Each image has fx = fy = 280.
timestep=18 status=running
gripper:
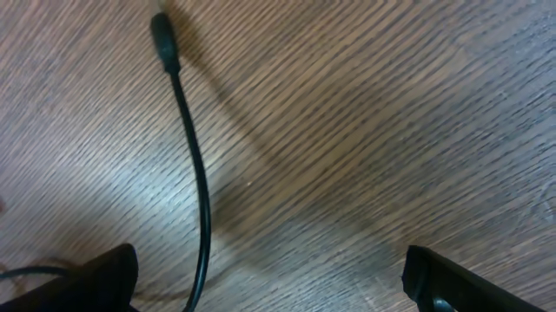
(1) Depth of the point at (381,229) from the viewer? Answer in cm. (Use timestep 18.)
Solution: 10.4
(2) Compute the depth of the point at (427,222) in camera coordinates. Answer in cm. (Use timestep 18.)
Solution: 10.0
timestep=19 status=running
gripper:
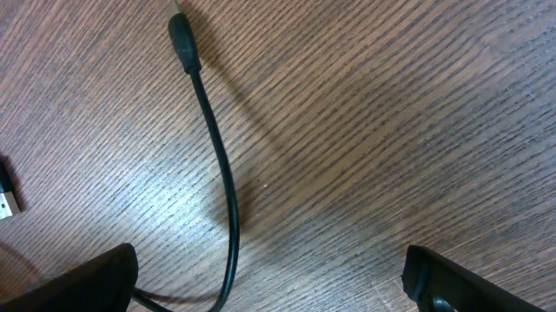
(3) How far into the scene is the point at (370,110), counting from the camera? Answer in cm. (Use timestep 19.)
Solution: 9.9
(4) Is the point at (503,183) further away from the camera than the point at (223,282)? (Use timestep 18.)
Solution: No
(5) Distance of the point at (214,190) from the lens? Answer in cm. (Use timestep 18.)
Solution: 11.6
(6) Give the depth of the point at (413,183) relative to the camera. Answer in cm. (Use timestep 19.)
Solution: 9.9
